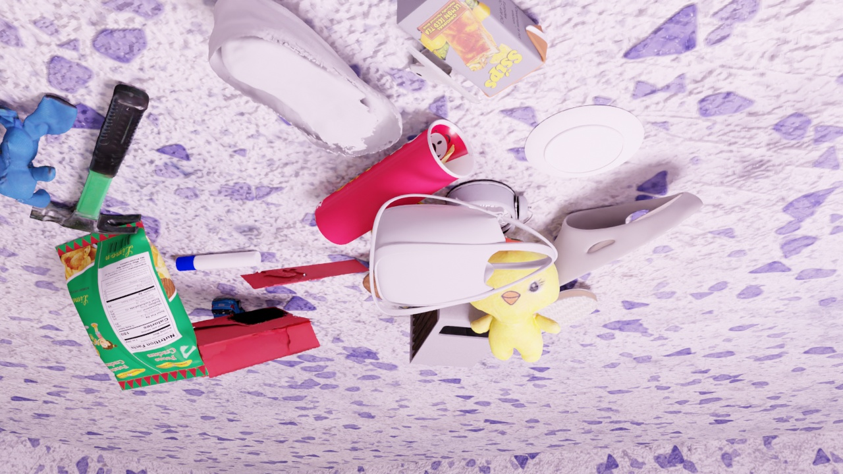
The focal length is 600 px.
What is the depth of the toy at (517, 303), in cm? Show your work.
Endpoints: (526, 251), (527, 361)
True span ≈ 15.7 cm
Span in the image = sqrt((527 - 526)^2 + (361 - 251)^2) = 110 px
Distance = focal length * true span / span in the image = 600 * 15.7 / 110 = 85.6 cm
